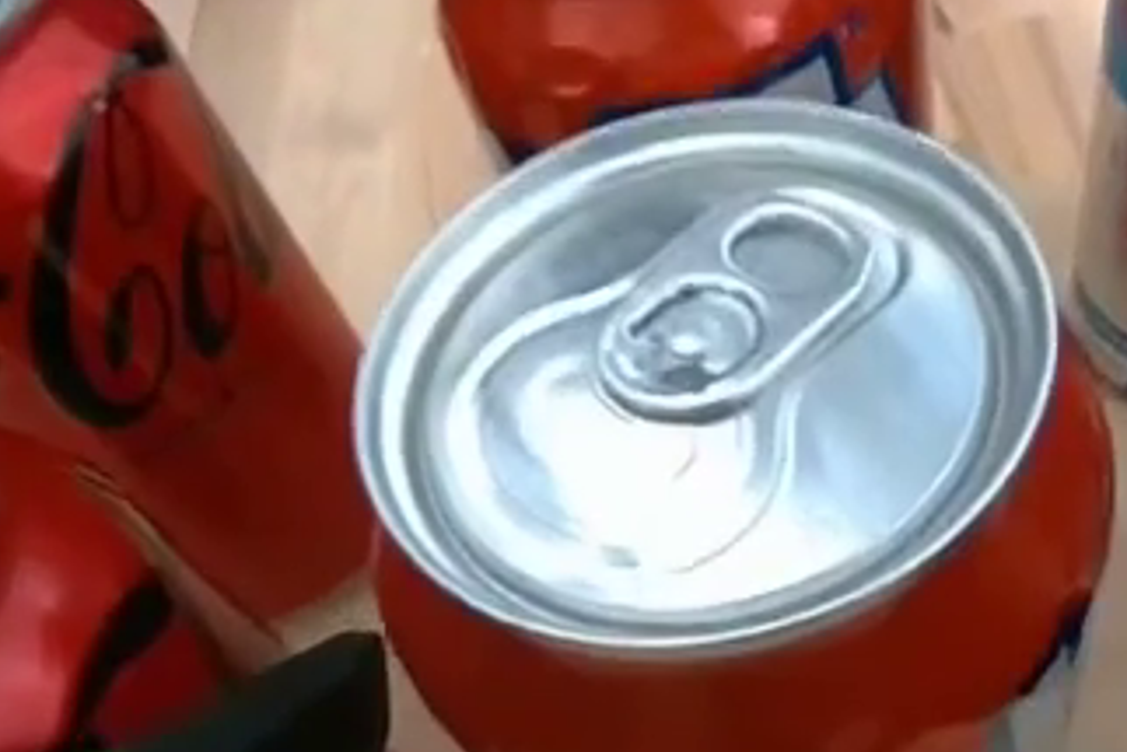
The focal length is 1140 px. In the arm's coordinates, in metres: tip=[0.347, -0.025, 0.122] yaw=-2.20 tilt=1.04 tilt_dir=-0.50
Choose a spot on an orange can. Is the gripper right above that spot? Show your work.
Orange can: at (729, 543)
Spot straight below the gripper: (790, 671)
Error right in the image ≈ -0.001 m
Error up in the image ≈ -0.006 m (measured parallel to the ground, though from here the point appears above the landing spot)
Image right, in the arm's axes = (cos(yaw), sin(yaw)) = (cos(-2.20), sin(-2.20)) = (-0.589, -0.808)
Image up, in the arm's axes = (-sin(yaw), cos(yaw)) = (0.808, -0.589)
Move = error right · image right + error up · image up = -0.001 · (-0.589, -0.808) + (-0.006) · (0.808, -0.589) = (-0.004, 0.004) m
Target = tip + move = (0.347, -0.025) + (-0.004, 0.004) = (0.343, -0.021) m
Length of the move = √((-0.004)² + 0.004²) = 0.006 m
Lined up (within 0.02 m)? 0.006 < 0.02, so yes
